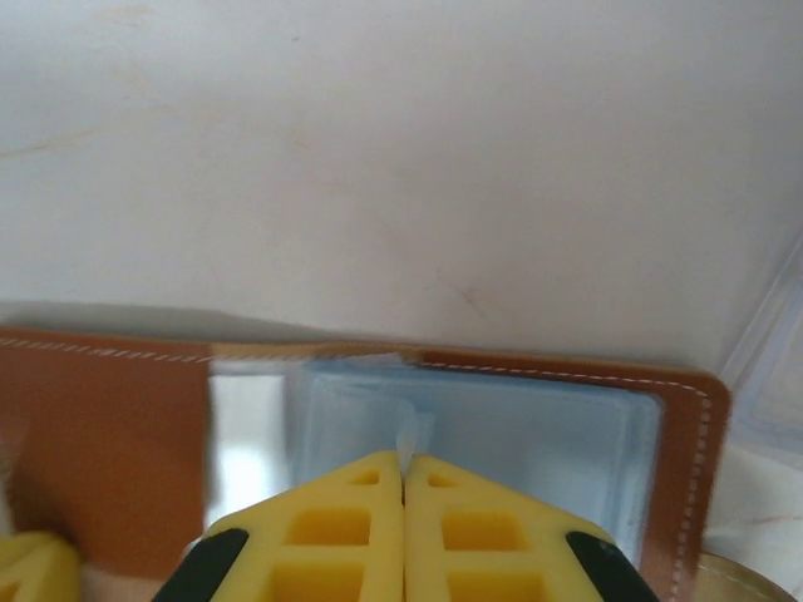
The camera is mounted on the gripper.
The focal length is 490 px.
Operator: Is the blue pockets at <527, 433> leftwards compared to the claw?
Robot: No
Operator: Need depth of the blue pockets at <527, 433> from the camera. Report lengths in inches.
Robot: About 3.9in
